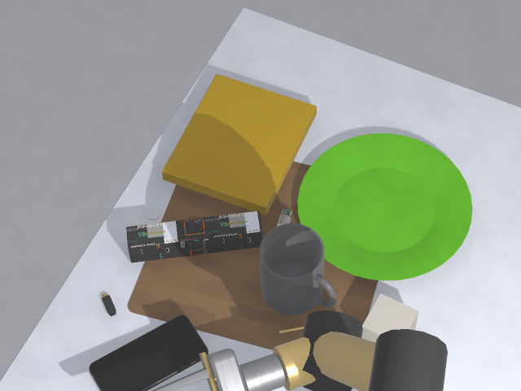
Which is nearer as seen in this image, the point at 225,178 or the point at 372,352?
the point at 372,352

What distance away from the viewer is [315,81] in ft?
6.85

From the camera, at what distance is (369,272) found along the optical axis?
73.79 inches

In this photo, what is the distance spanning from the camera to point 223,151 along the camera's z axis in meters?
1.99

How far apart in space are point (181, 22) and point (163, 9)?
62 mm

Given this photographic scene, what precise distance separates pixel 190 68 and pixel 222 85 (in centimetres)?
90.0

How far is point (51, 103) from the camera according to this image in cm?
289.9

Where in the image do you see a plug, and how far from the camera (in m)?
[108, 304], 1.867 m

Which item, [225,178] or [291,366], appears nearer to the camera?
[291,366]

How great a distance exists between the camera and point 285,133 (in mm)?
2001

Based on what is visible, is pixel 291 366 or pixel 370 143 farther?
pixel 370 143

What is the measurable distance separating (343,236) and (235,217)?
0.545 feet

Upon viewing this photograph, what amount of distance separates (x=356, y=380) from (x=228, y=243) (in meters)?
0.46

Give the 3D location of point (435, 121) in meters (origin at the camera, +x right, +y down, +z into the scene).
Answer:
(0.279, -0.117, 2.037)

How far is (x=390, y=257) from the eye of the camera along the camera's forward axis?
6.219 ft

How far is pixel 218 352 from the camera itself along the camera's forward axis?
1689 millimetres

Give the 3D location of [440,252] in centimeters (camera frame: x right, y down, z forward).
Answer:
(26.5, 8.5, 189.0)

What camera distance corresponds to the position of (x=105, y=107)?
288.9 centimetres
